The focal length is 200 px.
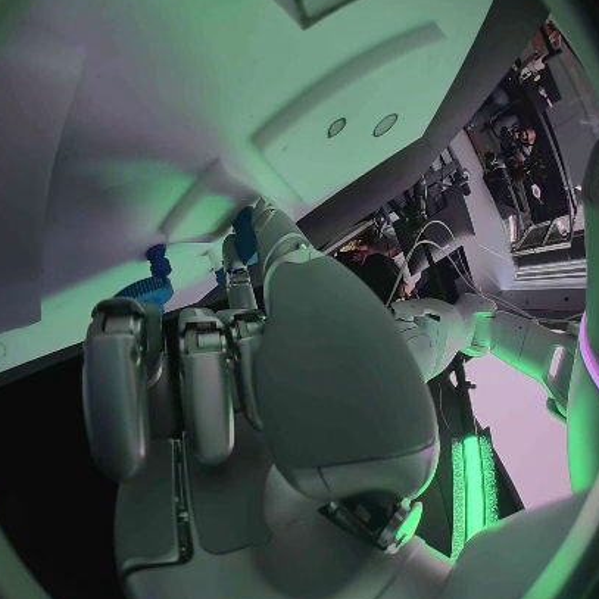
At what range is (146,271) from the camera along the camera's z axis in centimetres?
11.9

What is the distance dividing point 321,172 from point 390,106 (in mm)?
63

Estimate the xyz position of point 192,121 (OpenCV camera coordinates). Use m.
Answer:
(-0.037, -0.051, 0.053)

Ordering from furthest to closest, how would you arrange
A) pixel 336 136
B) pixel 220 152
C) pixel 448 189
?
pixel 448 189, pixel 336 136, pixel 220 152

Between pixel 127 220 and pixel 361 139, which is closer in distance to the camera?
pixel 127 220

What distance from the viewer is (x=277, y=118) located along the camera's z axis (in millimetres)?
75

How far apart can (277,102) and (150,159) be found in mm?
55

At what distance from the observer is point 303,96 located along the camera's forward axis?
0.233 ft

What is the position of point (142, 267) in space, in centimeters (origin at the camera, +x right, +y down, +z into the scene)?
(-11.0, -1.7, 11.0)

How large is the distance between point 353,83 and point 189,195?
0.295 ft

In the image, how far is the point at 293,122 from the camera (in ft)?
0.25

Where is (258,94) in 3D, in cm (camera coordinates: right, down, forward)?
(-1.5, -6.3, 5.9)

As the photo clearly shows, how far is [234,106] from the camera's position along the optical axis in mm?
58

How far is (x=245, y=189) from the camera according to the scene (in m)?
0.10

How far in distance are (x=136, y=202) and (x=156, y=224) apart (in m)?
0.02

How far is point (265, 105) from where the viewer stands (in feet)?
0.22

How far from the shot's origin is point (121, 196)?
5.5 cm

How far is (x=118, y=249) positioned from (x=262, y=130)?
0.303 ft

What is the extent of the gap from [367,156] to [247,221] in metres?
0.12

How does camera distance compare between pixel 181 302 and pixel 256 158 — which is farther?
pixel 181 302

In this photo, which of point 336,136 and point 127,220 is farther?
point 336,136

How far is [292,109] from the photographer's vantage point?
7.3 cm

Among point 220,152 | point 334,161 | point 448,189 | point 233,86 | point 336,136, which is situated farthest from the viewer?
point 448,189
